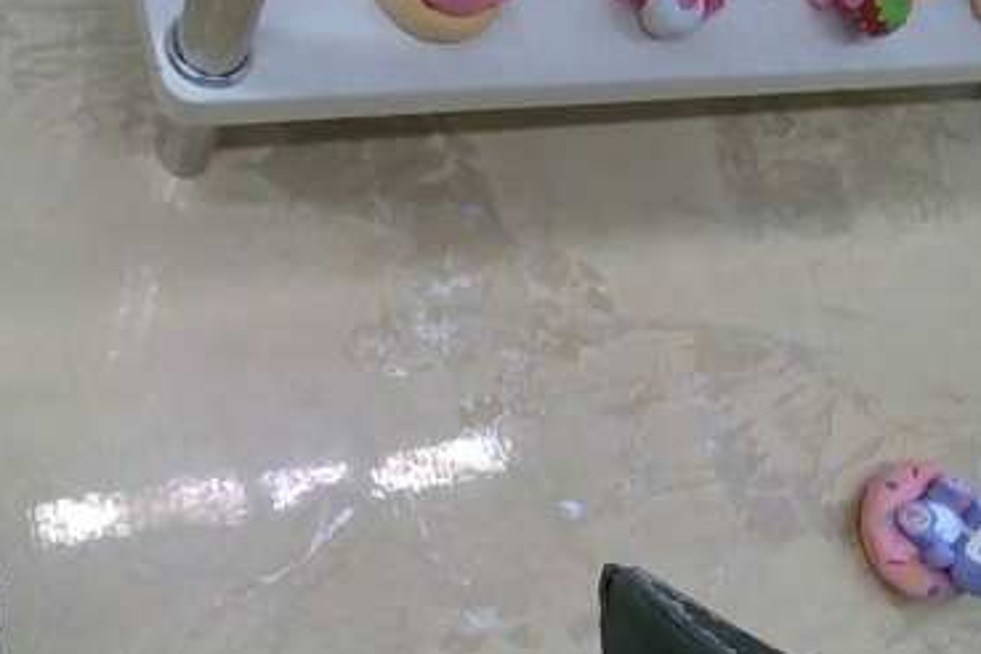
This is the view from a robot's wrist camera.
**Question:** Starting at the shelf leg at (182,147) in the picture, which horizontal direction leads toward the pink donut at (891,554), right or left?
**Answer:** Right

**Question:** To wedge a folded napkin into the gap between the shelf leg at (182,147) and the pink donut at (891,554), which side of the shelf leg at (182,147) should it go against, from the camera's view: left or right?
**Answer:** Right

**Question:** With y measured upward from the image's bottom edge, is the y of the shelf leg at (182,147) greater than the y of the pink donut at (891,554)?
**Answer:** Yes

